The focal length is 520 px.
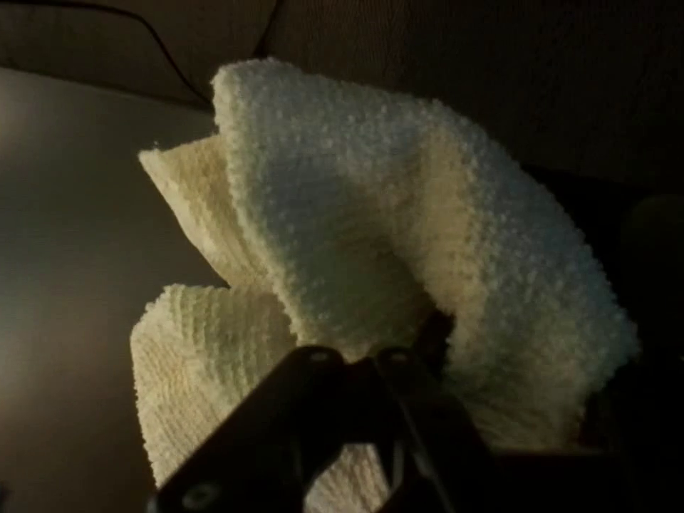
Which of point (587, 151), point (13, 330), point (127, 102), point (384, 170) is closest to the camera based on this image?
point (384, 170)

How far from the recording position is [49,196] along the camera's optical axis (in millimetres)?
307

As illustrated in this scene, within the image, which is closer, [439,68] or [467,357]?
[467,357]

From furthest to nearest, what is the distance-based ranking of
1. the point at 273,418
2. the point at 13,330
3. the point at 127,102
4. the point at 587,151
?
the point at 587,151
the point at 13,330
the point at 127,102
the point at 273,418

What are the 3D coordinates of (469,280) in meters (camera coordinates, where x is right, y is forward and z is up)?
(0.031, 0.125, -0.006)

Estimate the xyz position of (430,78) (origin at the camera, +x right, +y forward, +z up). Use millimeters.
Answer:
(165, 964, 331)

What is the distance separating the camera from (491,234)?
12.4 centimetres

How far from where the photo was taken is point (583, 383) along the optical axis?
0.112m

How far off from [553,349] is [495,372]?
0.57 inches

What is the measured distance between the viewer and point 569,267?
0.121 meters

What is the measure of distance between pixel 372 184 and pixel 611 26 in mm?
841

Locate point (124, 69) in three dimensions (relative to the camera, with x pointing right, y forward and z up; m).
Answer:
(-0.526, 1.308, 0.455)

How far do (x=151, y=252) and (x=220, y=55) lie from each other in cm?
102.2

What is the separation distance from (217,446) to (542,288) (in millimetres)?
78

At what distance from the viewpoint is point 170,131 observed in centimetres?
23.9

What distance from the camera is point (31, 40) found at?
1.468 meters

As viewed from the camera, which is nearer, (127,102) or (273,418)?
(273,418)

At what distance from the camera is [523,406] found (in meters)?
0.122

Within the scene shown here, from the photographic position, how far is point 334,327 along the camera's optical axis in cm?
14.4

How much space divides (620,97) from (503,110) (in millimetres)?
189

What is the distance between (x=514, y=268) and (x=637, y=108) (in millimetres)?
843

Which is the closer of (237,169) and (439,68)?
(237,169)

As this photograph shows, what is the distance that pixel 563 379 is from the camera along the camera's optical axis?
0.115 metres
